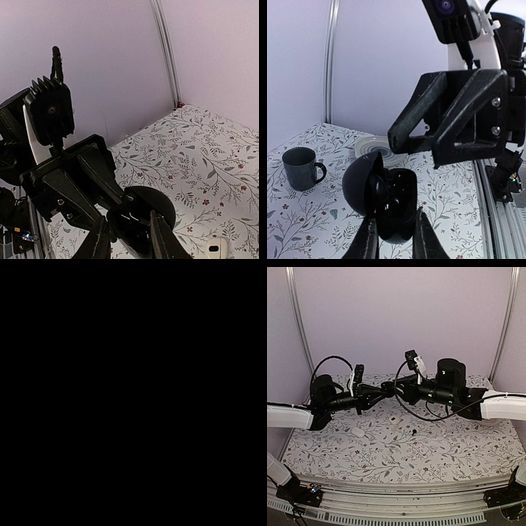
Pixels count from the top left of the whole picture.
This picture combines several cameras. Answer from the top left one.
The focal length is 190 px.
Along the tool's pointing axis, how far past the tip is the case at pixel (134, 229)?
That'd be 0.3 inches.
